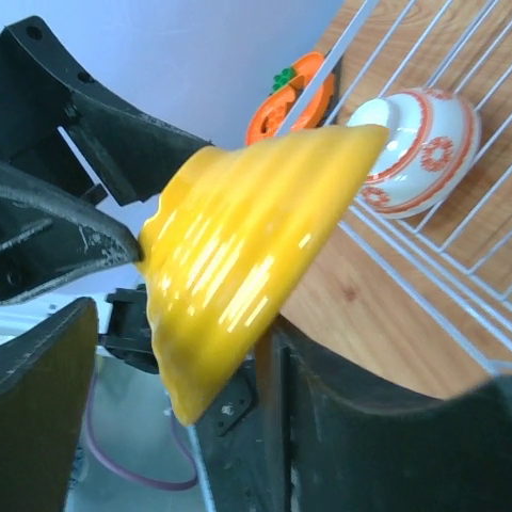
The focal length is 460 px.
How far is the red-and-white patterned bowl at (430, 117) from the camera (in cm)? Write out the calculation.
Real span ≈ 9.4 cm
Opposite edges: (408, 89), (429, 207)
Span in pixels = √((429 - 408)² + (207 - 89)²) = 120 px
Distance = focal length · real span / span in pixels = 460 · 9.4 / 120 = 36.0 cm
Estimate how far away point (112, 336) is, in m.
0.479
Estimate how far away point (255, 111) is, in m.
0.718
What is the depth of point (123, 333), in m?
0.481
